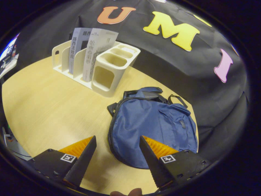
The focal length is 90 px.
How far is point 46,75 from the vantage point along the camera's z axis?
0.973 feet

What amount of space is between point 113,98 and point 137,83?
0.222 metres

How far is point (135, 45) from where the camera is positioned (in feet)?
1.844

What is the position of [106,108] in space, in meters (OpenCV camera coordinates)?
(-0.086, 0.043, 0.315)

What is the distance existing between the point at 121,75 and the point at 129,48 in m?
0.229

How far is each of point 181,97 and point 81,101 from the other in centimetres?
73.5

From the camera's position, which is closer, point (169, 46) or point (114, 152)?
point (114, 152)

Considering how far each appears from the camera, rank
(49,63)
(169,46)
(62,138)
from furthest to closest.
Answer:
(169,46)
(49,63)
(62,138)

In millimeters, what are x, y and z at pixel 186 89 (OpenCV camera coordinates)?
(449, -88, 615)

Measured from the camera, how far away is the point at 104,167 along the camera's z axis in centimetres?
16.5

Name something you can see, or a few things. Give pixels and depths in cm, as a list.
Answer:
- blue schoolbag (153,125): 30.0 cm
- zipper (111,127): 24.6 cm

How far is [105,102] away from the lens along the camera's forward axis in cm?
33.4

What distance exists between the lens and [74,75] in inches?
13.29

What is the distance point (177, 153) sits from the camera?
7.0cm

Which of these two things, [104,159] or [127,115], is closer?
[104,159]

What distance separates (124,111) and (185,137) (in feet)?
0.923

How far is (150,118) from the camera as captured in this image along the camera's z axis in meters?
0.320

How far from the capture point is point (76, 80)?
34.8 centimetres
